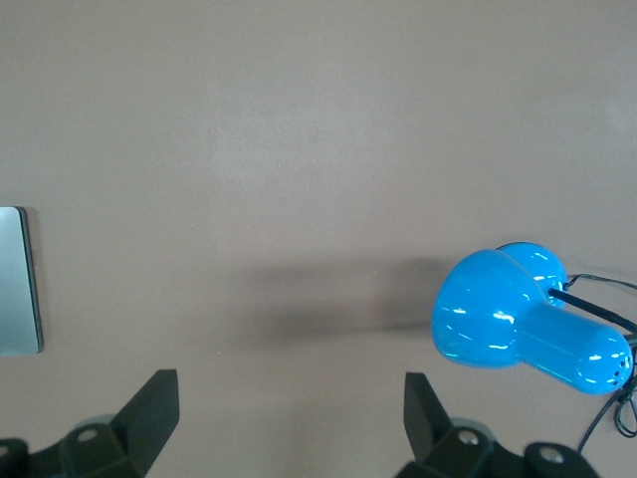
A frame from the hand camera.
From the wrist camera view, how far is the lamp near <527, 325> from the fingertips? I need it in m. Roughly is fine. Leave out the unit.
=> 0.23
